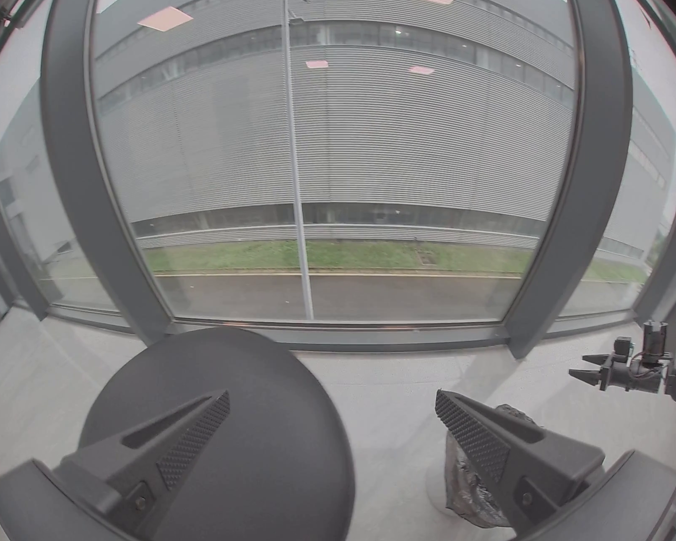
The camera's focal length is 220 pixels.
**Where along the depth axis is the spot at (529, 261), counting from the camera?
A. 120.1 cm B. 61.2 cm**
B

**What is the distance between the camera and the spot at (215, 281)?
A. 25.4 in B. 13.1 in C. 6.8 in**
A

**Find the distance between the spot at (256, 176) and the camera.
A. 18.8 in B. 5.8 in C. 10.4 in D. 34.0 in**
A

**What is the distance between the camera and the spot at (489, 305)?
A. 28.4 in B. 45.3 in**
A

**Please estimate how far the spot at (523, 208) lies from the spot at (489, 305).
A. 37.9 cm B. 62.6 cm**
A

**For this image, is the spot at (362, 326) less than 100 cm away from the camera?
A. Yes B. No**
A

